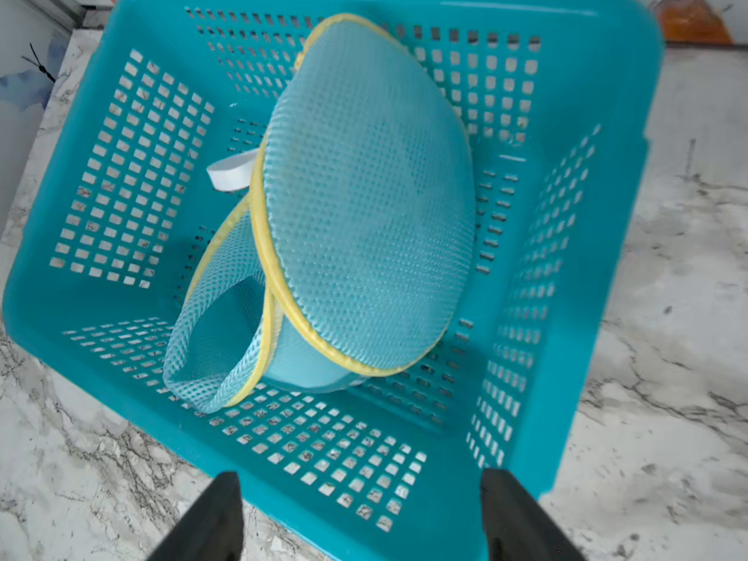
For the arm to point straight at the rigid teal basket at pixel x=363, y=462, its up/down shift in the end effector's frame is 4in down.
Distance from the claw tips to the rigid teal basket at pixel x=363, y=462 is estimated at 6in.
